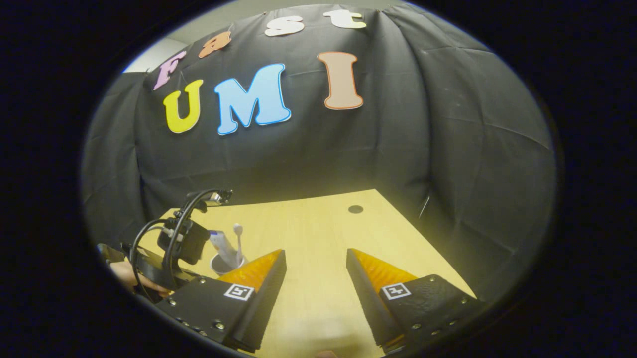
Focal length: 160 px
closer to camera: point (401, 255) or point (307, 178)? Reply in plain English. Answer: Between point (401, 255) and point (307, 178), the one more in the foreground is point (401, 255).
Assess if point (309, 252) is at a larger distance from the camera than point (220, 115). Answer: No.
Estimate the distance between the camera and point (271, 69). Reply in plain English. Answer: From the lens, point (271, 69) is about 45.4 centimeters away.
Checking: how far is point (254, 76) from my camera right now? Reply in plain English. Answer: The depth at point (254, 76) is 46.9 centimeters.
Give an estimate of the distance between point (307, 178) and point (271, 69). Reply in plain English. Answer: Point (271, 69) lies at a distance from point (307, 178) of about 54.2 centimeters.
